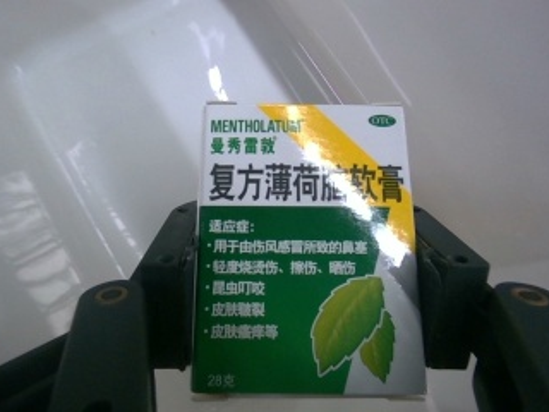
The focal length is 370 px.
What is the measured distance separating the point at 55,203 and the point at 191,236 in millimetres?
138

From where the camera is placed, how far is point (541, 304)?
73mm

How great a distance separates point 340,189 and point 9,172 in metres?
0.186

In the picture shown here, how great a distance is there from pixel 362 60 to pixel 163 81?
0.393 feet

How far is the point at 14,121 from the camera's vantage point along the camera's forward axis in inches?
7.80

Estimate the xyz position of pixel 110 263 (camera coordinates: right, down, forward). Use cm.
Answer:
(-8.4, 3.0, 18.9)

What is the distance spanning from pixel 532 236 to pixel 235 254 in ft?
0.665

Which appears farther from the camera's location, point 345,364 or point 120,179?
point 120,179

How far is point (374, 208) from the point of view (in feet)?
0.311

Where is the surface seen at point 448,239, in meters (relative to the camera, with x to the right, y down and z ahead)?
(0.042, 0.008, 0.091)

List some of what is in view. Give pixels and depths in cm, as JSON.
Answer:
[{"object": "green-and-white box", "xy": [309, 258], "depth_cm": 9.1}]

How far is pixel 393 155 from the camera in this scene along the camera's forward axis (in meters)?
0.101

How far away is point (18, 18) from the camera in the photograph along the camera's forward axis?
210 mm

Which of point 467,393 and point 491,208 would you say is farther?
point 491,208

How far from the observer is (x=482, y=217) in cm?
21.7

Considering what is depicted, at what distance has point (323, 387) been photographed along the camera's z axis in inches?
3.36

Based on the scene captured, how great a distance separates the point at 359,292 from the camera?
0.090 metres

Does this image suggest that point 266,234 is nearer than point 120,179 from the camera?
Yes
